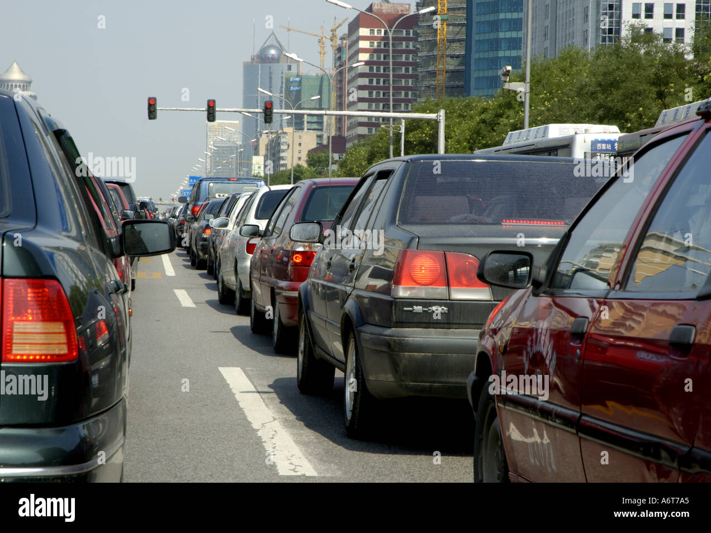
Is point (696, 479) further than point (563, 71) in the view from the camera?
No

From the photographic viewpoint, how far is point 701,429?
2.26 m

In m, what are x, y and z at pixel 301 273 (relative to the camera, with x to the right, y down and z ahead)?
(-0.54, 0.07, 9.82)

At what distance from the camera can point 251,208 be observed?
15.7 meters

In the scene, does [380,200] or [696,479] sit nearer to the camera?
[696,479]

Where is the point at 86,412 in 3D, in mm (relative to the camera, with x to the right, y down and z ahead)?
(-746, 406, 2733)

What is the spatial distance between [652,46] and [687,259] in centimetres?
4082

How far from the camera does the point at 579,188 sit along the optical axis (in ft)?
20.4

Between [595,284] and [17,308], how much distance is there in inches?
68.8

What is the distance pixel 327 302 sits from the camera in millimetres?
7062

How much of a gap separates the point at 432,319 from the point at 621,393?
2795 millimetres

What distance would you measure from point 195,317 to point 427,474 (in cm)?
915

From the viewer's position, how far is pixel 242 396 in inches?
307

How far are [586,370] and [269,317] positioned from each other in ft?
27.9

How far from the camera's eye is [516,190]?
19.9ft

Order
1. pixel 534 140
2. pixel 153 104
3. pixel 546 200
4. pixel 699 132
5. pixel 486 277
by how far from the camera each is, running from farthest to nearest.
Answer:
pixel 153 104, pixel 534 140, pixel 546 200, pixel 486 277, pixel 699 132

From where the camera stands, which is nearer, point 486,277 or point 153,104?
point 486,277

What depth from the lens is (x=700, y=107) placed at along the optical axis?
271 cm

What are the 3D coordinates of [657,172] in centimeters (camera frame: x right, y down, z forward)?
(91, -28, 298)

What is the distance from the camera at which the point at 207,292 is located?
1871cm

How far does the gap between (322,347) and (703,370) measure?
516 cm

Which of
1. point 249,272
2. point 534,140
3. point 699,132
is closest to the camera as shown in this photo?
point 699,132

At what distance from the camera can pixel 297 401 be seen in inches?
302
